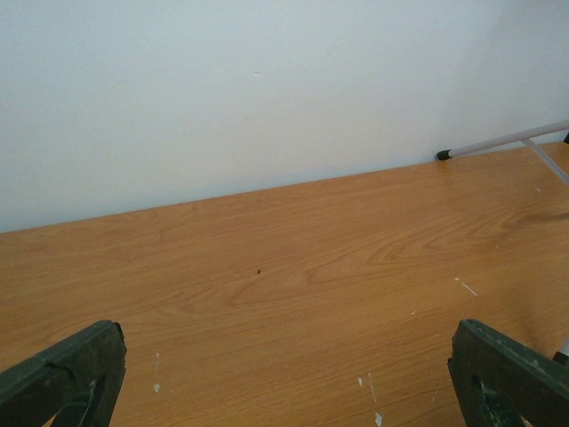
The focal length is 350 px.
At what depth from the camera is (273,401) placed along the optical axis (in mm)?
341

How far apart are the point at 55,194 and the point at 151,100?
0.20 m

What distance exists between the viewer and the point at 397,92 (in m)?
0.56

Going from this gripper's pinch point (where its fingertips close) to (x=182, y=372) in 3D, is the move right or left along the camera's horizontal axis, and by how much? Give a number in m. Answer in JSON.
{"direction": "left", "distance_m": 0.104}

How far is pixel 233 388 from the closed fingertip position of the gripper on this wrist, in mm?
294

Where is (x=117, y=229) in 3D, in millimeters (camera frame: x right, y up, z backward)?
(-242, -21, -512)

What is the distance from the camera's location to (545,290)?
17.87 inches

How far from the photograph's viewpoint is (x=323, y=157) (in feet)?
1.98

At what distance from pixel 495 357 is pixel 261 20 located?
456 mm

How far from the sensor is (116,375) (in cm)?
9.1

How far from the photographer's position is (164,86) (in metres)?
0.45

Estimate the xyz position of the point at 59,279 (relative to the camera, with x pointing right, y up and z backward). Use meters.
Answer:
(-0.285, -0.083, -0.441)

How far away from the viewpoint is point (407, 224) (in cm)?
54.3

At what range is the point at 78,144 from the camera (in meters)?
0.46

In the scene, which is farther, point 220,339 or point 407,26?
point 407,26

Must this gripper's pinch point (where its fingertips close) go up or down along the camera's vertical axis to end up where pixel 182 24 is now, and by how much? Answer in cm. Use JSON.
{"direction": "up", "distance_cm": 26.0}

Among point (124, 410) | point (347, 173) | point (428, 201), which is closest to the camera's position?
point (124, 410)

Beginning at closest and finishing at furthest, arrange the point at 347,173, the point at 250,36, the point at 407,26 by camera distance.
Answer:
the point at 250,36 → the point at 407,26 → the point at 347,173

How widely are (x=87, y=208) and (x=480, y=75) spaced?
681 millimetres

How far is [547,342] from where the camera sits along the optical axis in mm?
399

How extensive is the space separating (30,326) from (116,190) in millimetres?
214

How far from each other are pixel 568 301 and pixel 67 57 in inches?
26.91

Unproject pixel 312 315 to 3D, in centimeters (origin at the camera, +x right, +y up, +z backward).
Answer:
(3.7, -12.0, -41.5)

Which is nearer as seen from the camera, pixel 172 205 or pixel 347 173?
pixel 172 205

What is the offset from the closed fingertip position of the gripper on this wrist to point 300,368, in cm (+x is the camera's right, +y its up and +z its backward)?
(1.8, -12.8, -27.1)
